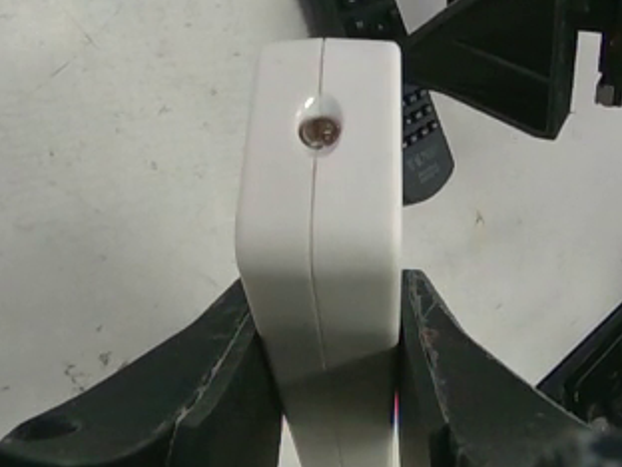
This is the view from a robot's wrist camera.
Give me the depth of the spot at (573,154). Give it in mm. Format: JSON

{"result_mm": 522}

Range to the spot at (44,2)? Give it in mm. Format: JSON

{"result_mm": 238}

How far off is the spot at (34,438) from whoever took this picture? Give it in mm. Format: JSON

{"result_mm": 73}

